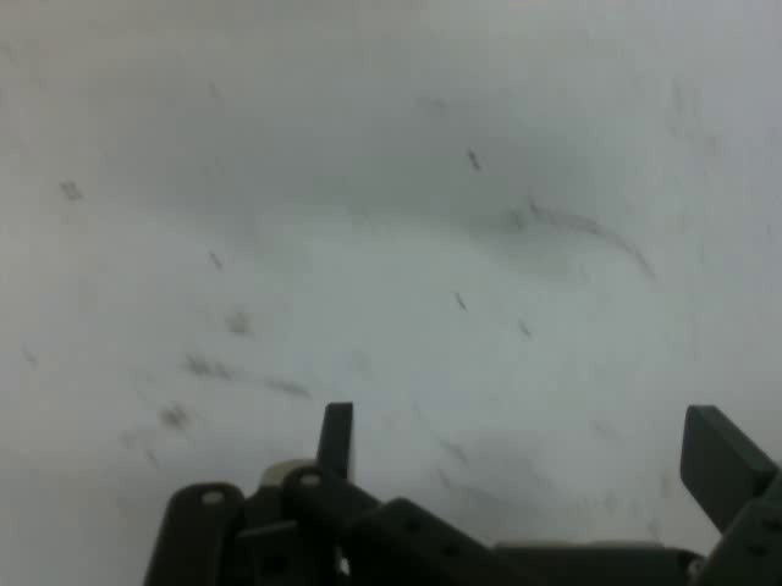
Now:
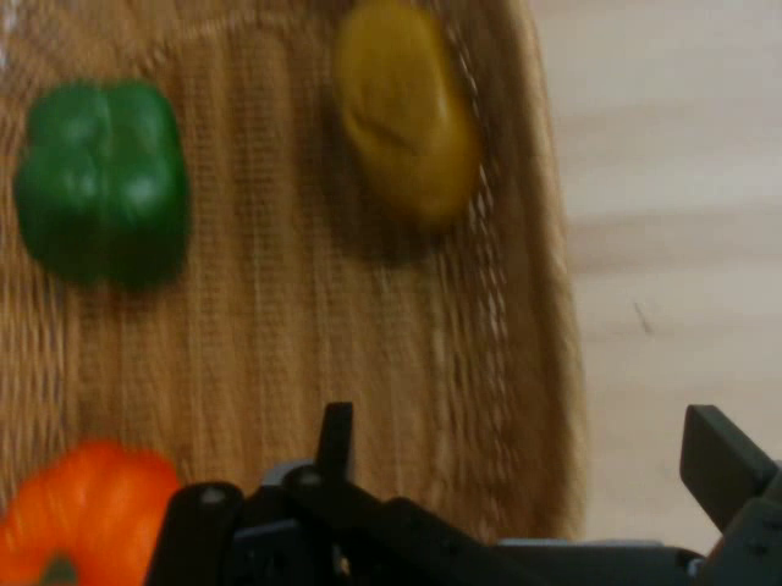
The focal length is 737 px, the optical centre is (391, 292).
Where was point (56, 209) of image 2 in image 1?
out of view
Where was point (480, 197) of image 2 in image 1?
out of view
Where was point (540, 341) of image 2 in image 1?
out of view
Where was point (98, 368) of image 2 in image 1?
out of view
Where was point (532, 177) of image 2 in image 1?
out of view
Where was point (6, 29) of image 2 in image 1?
out of view
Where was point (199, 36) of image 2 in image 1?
out of view
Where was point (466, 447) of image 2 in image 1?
out of view
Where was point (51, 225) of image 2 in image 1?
out of view
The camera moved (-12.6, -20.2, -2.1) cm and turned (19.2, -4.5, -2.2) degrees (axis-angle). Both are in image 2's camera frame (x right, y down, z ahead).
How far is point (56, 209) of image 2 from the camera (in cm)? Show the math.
Same point in image 1: out of view, so can't triangulate
Depth: about 26.4 cm
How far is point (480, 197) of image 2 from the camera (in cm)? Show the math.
Same point in image 1: out of view, so can't triangulate
Depth: about 30.4 cm
